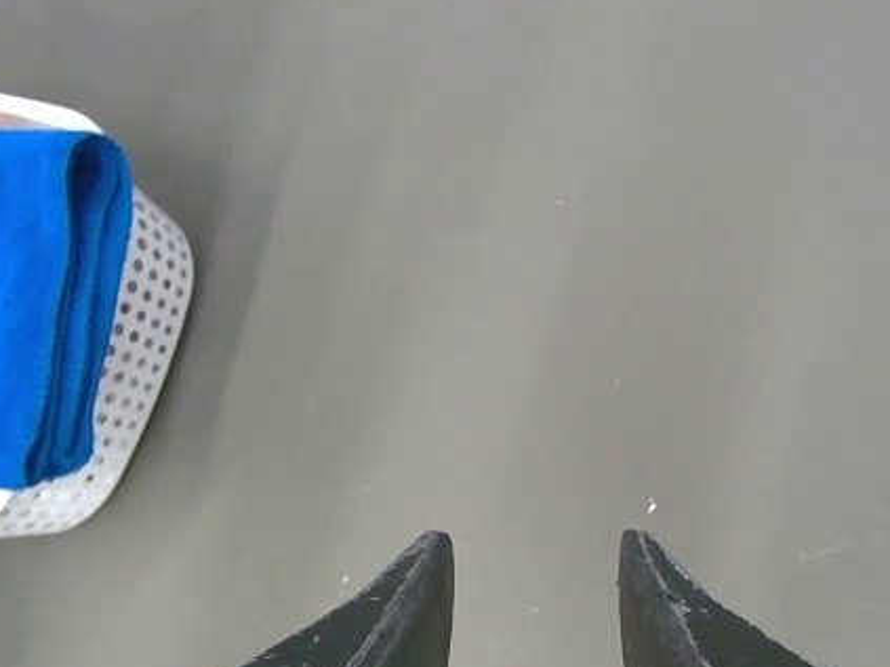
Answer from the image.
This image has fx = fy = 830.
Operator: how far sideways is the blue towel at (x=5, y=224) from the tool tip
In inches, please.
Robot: Best guess: 10.4 in to the left.
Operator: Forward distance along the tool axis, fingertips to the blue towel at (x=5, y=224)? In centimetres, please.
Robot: About 25.7 cm, forward only.
